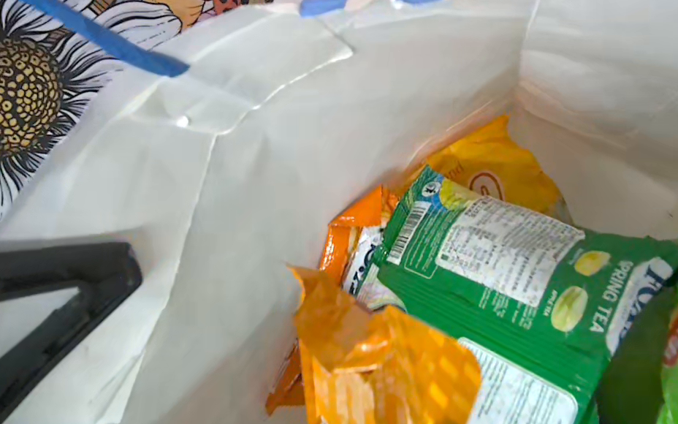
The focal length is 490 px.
depth at the point at 2,278 = 144 millimetres
real distance the point at 2,278 to the point at 570,6 = 157 millimetres
the point at 218,47 z-depth = 132 millimetres
